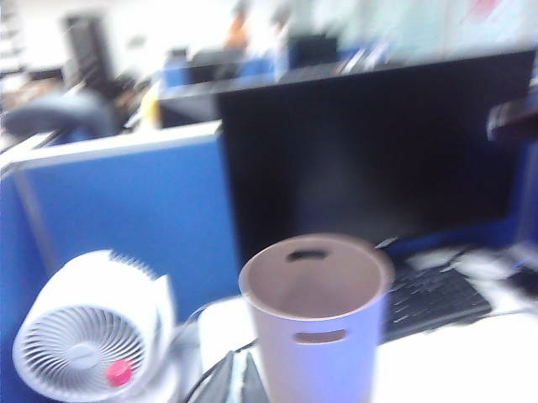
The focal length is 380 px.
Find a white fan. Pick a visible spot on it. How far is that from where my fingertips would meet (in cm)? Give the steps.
Where the fingertips would meet: pixel (238, 355), depth: about 9.5 cm
White fan: pixel (94, 337), depth: about 59.2 cm
Ahead = object depth - fingertip depth = 59.2 - 9.5 = 49.7 cm
Right of the fingertips: about -27.1 cm
Down from the fingertips: about 17.1 cm
Straight-line distance = sqrt(ahead^2 + right^2 + down^2) = sqrt(49.7^2 + (-27.1)^2 + 17.1^2) = 59.1 cm
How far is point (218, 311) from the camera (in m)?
0.887
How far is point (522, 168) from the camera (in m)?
1.024
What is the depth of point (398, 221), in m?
0.793
